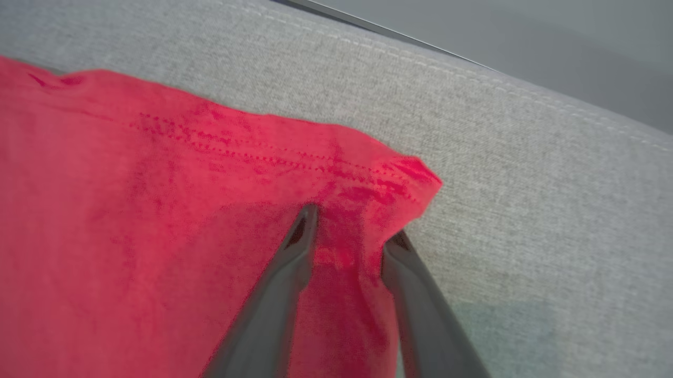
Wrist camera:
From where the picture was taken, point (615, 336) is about 8.8 cm away.
